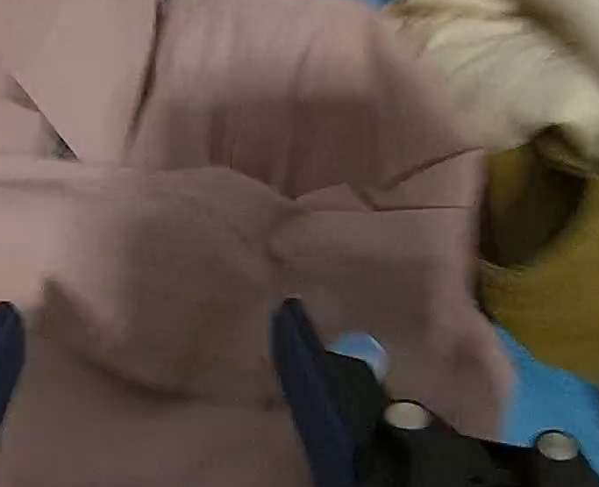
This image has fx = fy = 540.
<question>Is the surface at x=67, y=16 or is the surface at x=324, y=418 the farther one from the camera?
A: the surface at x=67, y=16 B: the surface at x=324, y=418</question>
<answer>A</answer>
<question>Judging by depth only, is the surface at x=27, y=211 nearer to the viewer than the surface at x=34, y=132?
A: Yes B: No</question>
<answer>A</answer>
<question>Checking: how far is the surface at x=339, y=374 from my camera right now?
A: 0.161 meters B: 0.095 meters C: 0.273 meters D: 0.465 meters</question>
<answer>B</answer>
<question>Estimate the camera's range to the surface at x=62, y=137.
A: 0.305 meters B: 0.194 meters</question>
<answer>B</answer>
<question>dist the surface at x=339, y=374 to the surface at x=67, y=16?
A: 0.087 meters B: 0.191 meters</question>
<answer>B</answer>
